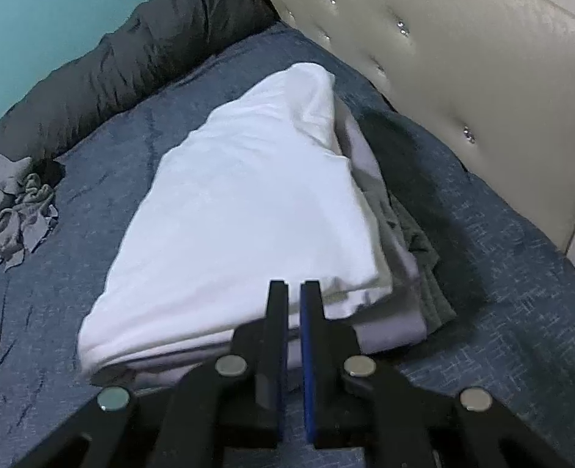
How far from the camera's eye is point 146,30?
2.617 feet

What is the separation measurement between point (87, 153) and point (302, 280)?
89.7cm

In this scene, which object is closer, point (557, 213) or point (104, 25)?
point (557, 213)

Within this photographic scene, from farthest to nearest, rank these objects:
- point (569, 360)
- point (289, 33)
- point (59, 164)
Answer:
1. point (59, 164)
2. point (289, 33)
3. point (569, 360)

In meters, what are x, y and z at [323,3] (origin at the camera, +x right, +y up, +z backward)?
(0.057, 0.363, -0.513)

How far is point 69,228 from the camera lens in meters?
0.711

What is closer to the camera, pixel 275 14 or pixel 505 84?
pixel 505 84

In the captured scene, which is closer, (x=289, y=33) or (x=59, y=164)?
(x=289, y=33)

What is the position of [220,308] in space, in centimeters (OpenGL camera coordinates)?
(-4.3, -4.9, -23.7)

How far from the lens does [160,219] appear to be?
1.103ft

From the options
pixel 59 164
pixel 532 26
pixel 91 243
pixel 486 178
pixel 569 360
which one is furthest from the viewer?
pixel 59 164

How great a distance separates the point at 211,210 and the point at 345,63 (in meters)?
0.437

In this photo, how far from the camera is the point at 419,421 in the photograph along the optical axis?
64mm

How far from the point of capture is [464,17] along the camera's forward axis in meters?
0.239

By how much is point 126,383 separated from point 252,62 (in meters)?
0.708

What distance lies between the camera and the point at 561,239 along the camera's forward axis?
0.281 metres

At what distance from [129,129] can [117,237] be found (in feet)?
1.252

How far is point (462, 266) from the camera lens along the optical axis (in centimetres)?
33.0

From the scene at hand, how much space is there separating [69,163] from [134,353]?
0.867 m

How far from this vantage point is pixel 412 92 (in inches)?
16.79

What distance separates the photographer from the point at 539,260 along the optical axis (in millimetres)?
299

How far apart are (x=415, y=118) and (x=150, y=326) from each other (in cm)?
40.6

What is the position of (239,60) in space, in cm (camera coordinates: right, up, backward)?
(-11.4, 39.8, -80.0)
